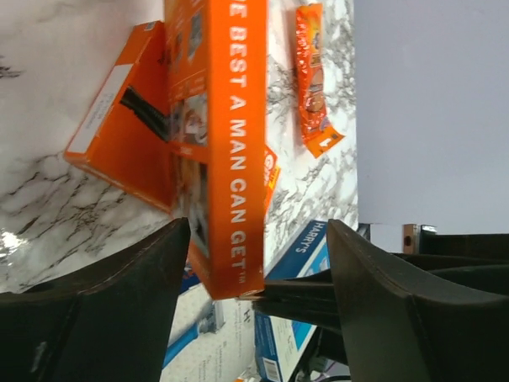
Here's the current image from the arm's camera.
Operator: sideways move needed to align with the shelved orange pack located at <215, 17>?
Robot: left 0.6 inches
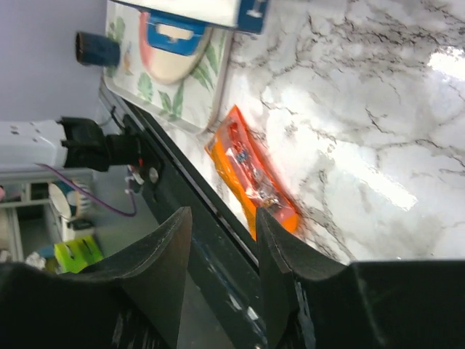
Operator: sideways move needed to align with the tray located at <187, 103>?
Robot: left 2.5 inches
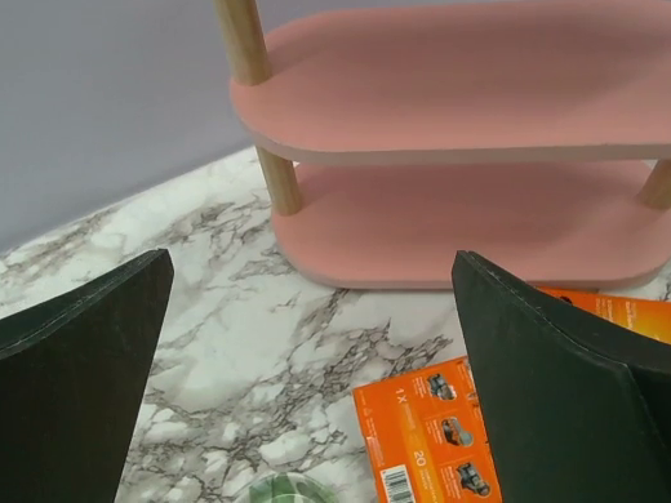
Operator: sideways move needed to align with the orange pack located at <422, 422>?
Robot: right 2.8 inches
